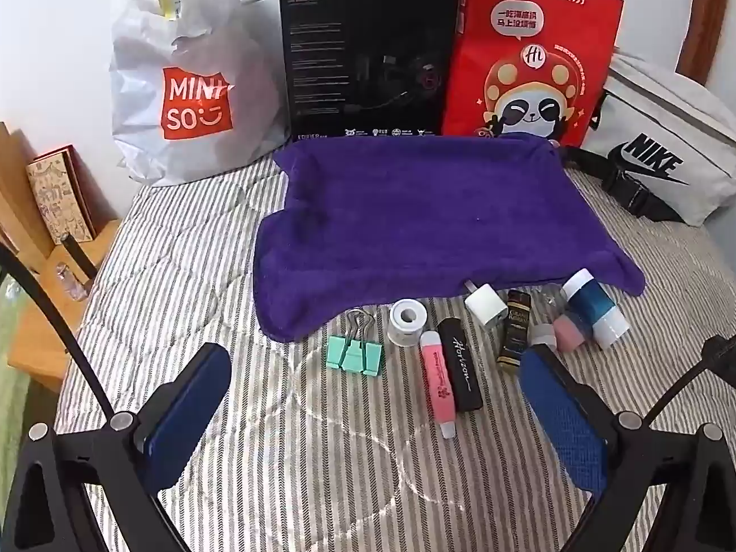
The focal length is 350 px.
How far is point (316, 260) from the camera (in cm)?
29.8
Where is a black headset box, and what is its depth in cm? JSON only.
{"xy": [370, 42], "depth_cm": 35.9}
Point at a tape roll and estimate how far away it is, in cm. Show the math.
Position in the image: (408, 314)
Edge pixels: (404, 346), (410, 299)
Size in the image = sqrt((410 - 404)^2 + (346 - 299)^2) = 47 px
Actual size ≈ 3.8 cm
Distance = focal length * actual size / size in the image = 350 * 3.8 / 47 = 28.3 cm
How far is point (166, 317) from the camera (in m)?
0.280
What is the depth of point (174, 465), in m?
0.063
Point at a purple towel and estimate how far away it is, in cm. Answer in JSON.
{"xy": [379, 220], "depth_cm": 36.2}
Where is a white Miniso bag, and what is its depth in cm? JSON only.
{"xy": [197, 108], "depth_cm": 31.7}
